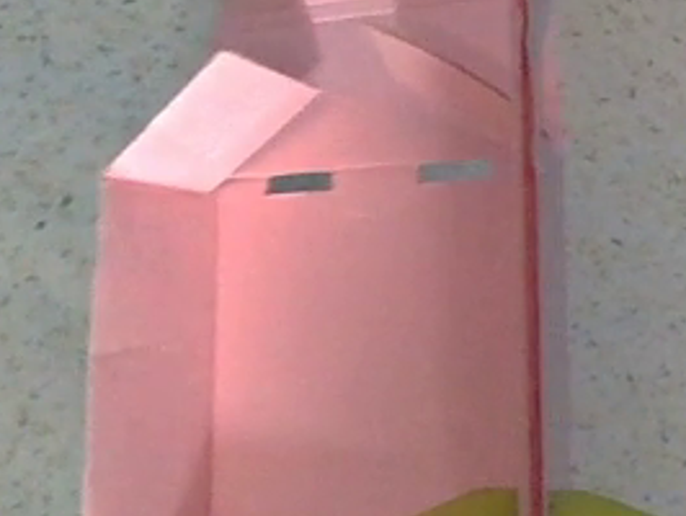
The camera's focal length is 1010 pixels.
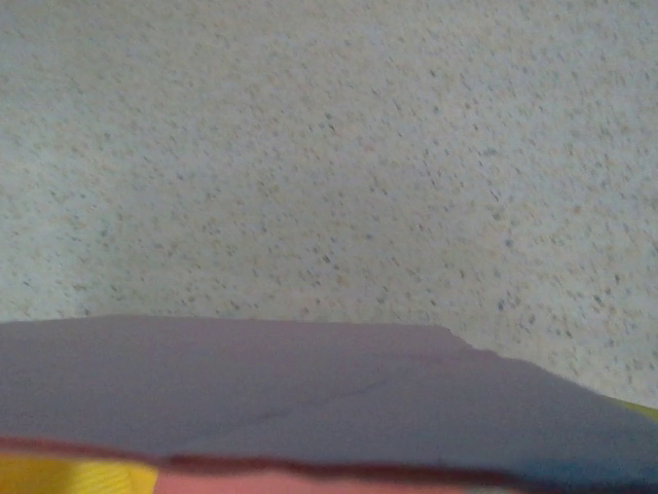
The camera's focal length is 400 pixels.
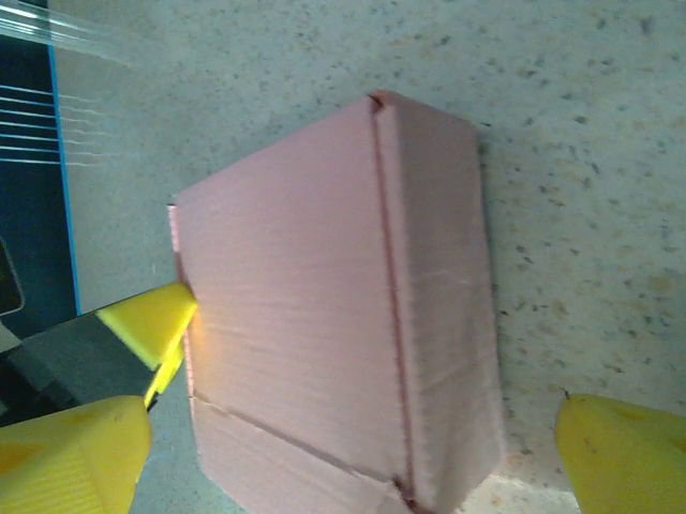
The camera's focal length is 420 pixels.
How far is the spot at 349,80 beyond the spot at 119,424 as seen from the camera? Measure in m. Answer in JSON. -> {"answer_m": 0.09}
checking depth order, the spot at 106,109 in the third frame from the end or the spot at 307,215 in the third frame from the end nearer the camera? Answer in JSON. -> {"answer": "spot at 307,215 in the third frame from the end"}
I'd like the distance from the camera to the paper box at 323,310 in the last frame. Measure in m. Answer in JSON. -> {"answer_m": 0.13}
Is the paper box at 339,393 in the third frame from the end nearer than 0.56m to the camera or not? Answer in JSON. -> {"answer": true}
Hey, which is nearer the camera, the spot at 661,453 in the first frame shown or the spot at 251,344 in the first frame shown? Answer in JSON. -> {"answer": "spot at 251,344 in the first frame shown"}
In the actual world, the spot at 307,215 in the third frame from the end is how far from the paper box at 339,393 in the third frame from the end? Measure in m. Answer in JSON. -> {"answer_m": 0.05}
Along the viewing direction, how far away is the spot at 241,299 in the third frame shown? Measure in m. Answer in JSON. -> {"answer_m": 0.16}
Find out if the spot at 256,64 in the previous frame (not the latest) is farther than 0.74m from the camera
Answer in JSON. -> {"answer": false}
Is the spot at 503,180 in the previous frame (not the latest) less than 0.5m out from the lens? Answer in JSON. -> {"answer": true}
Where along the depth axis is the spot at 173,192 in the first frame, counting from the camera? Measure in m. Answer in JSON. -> {"answer_m": 0.27}
